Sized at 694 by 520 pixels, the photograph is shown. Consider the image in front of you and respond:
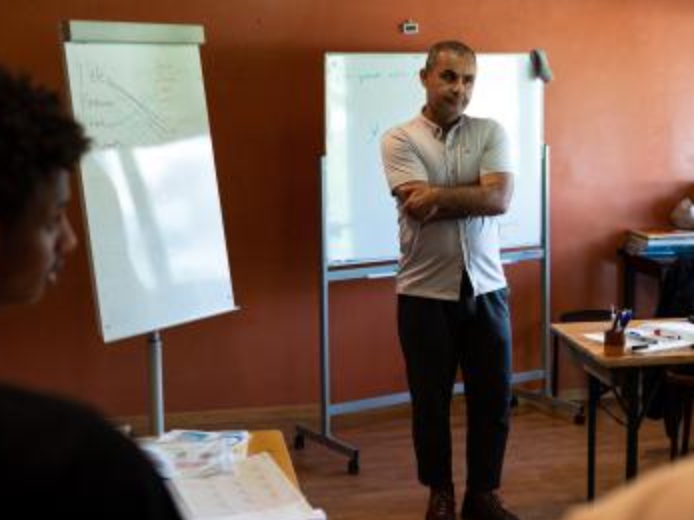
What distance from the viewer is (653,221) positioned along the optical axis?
513 centimetres

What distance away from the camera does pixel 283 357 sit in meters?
4.60

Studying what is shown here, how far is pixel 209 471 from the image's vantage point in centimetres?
183

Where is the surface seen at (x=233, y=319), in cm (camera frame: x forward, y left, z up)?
(449, 54, -28)

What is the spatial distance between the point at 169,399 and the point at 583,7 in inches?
115

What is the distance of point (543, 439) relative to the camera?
4.40 metres

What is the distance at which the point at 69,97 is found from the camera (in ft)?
11.3

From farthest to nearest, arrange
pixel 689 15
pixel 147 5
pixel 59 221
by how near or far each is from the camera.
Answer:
pixel 689 15 → pixel 147 5 → pixel 59 221

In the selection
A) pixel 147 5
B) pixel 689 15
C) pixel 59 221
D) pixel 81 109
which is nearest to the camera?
pixel 59 221

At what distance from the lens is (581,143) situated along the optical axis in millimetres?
4984

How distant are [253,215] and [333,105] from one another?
654 mm

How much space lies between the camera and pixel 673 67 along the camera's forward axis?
201 inches

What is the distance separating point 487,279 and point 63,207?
2.26 metres

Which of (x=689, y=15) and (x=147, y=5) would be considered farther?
(x=689, y=15)

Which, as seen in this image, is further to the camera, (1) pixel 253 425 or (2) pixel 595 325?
(1) pixel 253 425

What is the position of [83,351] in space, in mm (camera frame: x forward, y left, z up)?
(4284, 1183, -406)

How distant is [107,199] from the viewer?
327cm

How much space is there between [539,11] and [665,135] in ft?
3.38

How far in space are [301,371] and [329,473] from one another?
0.68 meters

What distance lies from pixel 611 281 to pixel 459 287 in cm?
216

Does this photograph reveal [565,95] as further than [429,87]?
Yes

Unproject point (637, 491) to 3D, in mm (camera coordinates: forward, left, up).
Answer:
(581, -181, -144)

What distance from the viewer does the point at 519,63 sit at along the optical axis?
4.52 m
